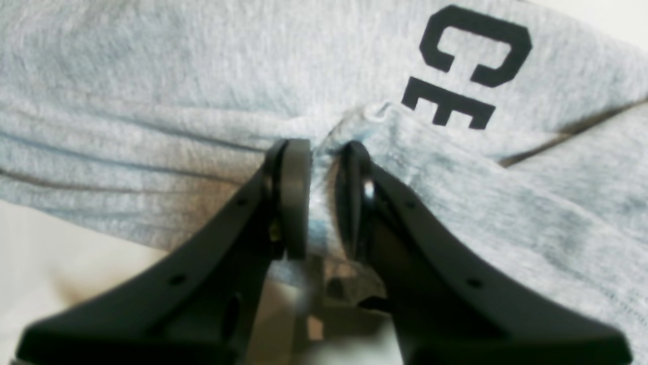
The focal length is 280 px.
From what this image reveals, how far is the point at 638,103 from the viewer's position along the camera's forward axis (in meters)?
0.105

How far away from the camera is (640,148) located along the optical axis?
10.0 centimetres

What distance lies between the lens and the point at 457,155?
106 mm

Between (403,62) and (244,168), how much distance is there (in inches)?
3.04

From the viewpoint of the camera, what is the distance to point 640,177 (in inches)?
3.94

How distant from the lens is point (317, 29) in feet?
0.359

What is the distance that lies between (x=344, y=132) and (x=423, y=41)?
47 mm

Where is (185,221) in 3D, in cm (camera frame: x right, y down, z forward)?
(-5.9, 1.6, 11.6)

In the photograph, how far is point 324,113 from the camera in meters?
0.114

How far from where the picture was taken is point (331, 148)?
4.29 inches

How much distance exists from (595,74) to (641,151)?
33mm

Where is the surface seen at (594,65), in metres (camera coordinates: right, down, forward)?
(0.103, -0.045, 0.105)

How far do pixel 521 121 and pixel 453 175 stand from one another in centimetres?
3.6

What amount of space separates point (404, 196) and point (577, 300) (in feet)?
0.294

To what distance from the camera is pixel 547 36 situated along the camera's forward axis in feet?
0.351

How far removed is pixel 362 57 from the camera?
0.110 m

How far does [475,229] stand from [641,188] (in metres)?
0.061

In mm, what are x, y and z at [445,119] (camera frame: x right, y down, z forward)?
(49, -26, 113)
